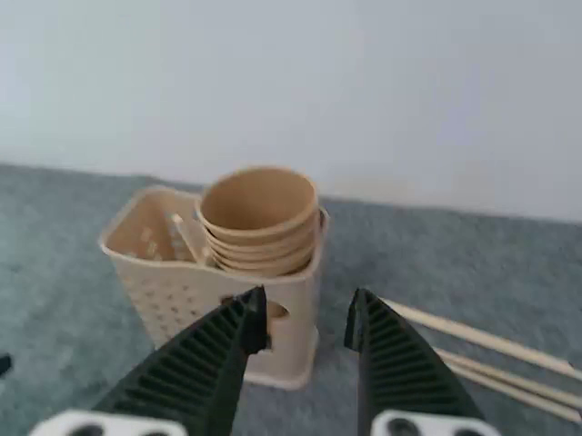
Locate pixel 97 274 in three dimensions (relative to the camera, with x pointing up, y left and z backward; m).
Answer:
(-0.072, 0.221, -0.486)

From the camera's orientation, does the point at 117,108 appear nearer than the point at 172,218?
No

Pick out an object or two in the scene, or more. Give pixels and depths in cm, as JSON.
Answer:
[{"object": "basket", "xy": [174, 273], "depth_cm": 29.3}, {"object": "pale wall", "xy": [364, 91], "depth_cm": 50.3}]

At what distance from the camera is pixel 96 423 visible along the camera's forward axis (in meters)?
0.07

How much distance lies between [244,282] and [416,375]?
0.20m

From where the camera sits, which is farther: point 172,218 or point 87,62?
point 87,62

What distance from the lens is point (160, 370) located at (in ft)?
0.29

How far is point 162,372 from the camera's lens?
0.09 m

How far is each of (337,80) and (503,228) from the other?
0.27 meters

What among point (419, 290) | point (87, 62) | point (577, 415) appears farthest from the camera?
point (87, 62)

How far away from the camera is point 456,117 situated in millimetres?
500

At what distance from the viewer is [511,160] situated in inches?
20.59

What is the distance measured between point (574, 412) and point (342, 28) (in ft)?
1.38

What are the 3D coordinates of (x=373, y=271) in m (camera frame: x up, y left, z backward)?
(-0.064, -0.096, -0.457)

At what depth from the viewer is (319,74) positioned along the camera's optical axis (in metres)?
0.50

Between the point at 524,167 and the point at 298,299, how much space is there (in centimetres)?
39.5

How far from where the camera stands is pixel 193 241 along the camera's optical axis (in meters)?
0.35

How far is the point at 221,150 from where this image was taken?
0.60 meters
